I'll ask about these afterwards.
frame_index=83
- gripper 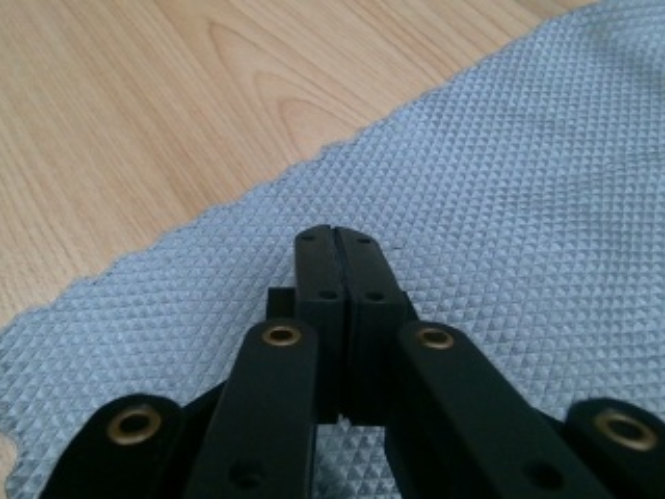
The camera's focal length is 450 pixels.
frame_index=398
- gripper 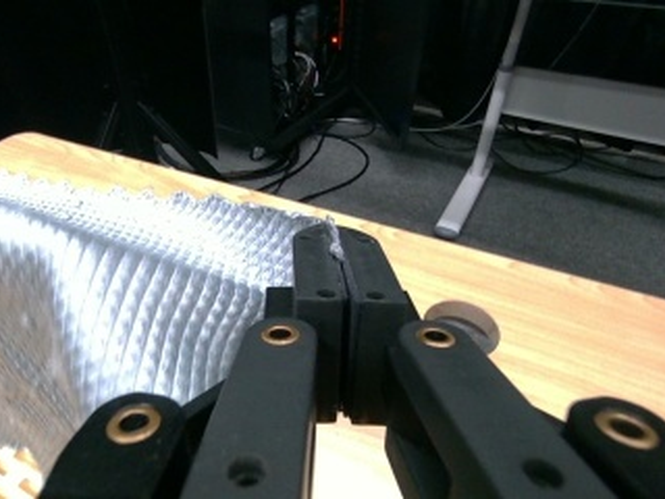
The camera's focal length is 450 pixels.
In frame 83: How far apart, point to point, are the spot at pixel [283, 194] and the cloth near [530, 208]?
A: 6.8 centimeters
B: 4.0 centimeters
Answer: A
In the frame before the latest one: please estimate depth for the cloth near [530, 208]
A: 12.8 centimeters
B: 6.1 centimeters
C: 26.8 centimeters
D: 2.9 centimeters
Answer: A
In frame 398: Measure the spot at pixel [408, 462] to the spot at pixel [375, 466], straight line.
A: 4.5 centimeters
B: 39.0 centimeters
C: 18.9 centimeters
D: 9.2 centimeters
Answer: C
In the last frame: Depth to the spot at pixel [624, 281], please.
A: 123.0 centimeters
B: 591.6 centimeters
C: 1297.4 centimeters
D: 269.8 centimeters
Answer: A
